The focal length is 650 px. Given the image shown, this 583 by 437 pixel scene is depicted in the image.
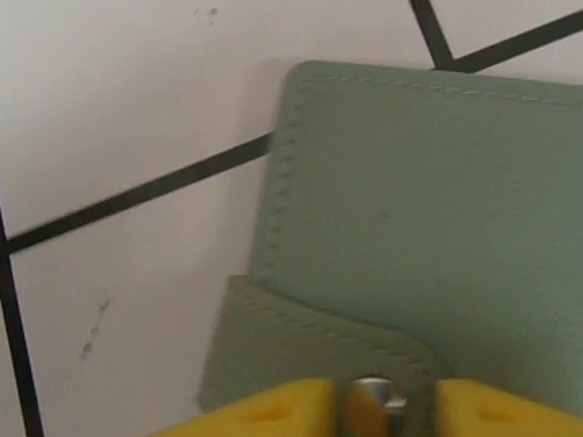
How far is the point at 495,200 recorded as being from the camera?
102mm

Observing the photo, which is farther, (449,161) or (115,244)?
(115,244)

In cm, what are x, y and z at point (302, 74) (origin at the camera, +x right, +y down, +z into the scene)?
(0.2, -2.7, 12.2)

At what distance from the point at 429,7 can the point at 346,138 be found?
32 mm

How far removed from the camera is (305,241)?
113mm

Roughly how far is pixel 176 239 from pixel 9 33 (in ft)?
0.211

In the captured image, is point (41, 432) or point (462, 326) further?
point (41, 432)

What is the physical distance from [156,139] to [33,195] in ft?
0.097

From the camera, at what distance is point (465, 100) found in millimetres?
109

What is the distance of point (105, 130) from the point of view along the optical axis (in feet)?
0.460

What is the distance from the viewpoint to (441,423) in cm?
8.4

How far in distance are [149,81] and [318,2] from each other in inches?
1.54

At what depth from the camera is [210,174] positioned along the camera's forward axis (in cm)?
13.1

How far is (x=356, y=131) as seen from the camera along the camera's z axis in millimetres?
115

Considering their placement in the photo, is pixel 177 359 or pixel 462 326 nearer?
pixel 462 326

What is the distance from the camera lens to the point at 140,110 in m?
0.138

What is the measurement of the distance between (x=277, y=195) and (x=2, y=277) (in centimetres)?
6.4

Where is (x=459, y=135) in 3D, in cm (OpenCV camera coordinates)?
(2.9, -1.4, 10.7)

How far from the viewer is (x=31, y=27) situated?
0.491ft

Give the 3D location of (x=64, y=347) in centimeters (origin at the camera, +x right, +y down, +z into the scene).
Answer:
(-4.4, 2.5, 13.6)

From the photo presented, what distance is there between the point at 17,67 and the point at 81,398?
0.073m
